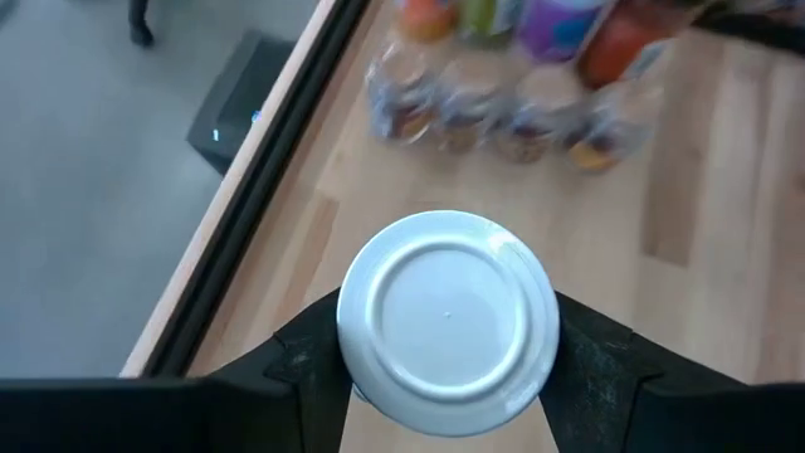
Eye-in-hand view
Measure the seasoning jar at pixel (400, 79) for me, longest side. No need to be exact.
6 centimeters
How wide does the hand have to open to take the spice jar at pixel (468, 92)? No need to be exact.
4 centimeters
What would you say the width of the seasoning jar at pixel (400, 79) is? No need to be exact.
4 centimeters
